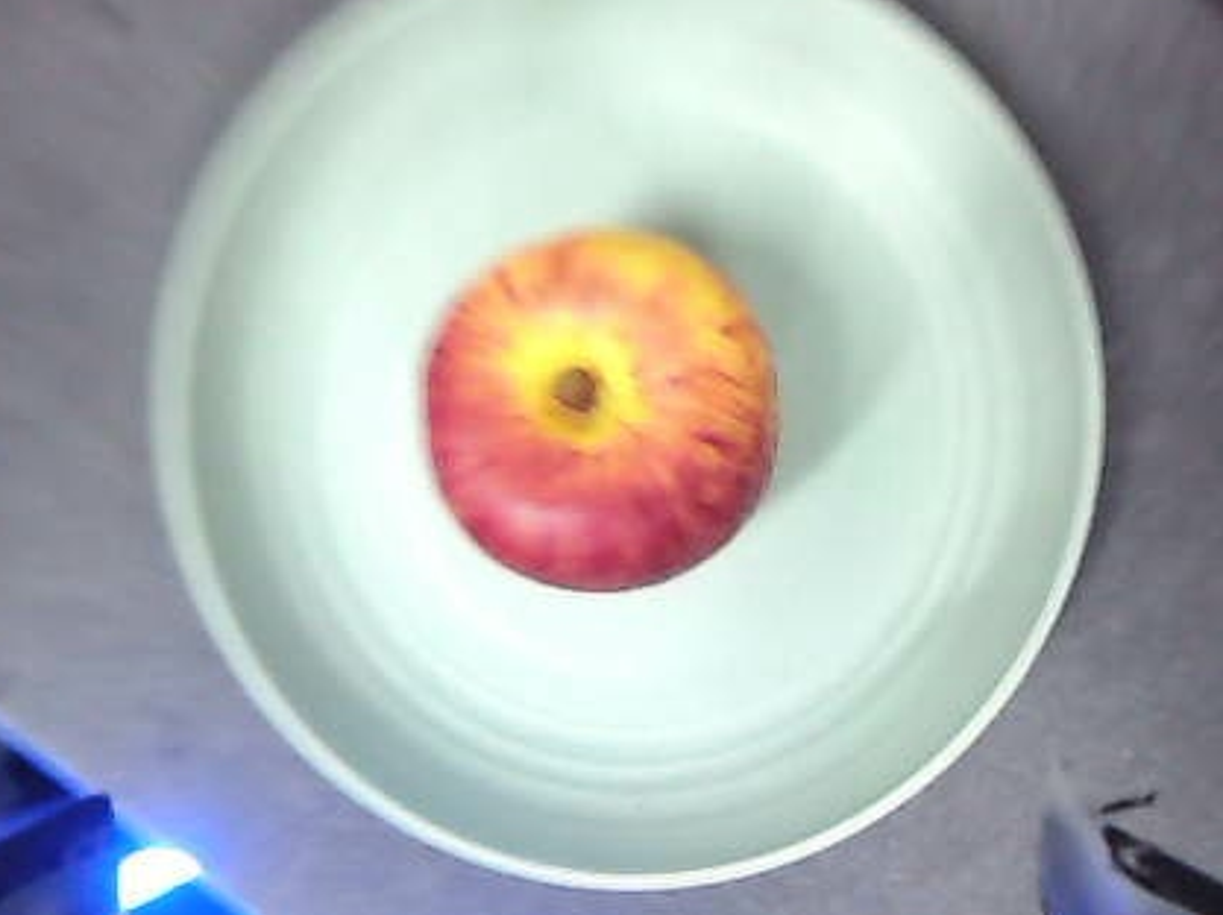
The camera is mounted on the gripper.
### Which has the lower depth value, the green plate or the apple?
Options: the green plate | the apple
the apple

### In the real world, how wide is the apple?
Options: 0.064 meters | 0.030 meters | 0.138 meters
0.064 meters

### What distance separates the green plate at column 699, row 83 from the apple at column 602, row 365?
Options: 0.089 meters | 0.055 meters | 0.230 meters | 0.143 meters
0.089 meters

